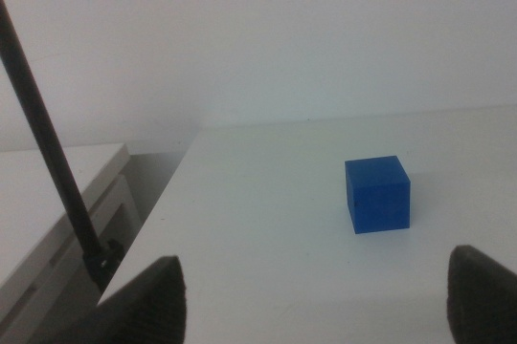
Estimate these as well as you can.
In the tool frame, what is the left/right and up/down move toward the thin black rod?
1) right 26.4 cm, down 2.8 cm
2) right 26.4 cm, up 2.8 cm
3) left 26.4 cm, up 2.8 cm
4) left 26.4 cm, down 2.8 cm
3
how far left or right do the fingers have to go to be in line with the blue cube
1) left 5.9 cm
2) right 5.9 cm
2
Tool tip moves 60 cm along its heading. Still short of the blue cube afterwards?
1) No
2) Yes
1
